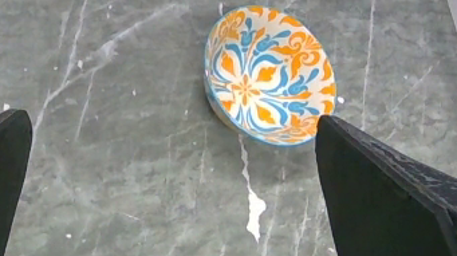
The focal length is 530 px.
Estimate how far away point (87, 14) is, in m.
0.439
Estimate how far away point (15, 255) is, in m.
0.347
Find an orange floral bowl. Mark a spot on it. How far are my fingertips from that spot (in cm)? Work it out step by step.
Where the fingertips would meet: at (179, 123), depth ≈ 14.9 cm
Orange floral bowl: at (267, 67), depth ≈ 47.2 cm
Ahead = object depth - fingertip depth = 47.2 - 14.9 = 32.3 cm
Right of the fingertips ≈ 8.1 cm
Down from the fingertips ≈ -0.9 cm
Total distance = √(ahead² + right² + down²) = √(32.3² + 8.1² + (-0.9)²) = 33.3 cm
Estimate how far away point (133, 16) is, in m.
0.455
